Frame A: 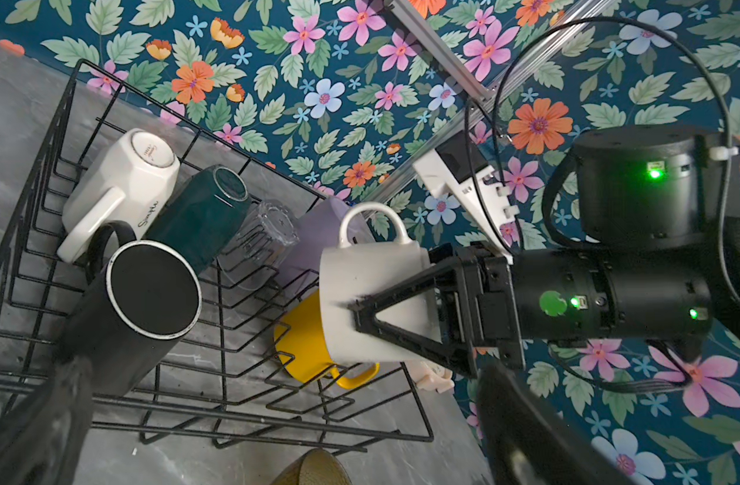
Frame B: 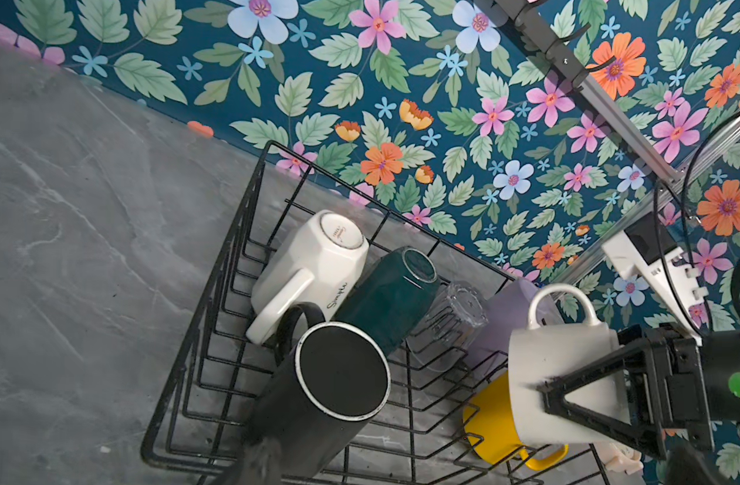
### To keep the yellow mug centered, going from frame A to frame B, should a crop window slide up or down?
down

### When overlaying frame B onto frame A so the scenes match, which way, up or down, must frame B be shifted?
up

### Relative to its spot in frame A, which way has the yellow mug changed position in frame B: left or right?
right

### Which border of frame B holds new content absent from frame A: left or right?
left

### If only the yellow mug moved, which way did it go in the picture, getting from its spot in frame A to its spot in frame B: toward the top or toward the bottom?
toward the bottom

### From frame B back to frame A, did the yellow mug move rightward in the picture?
no

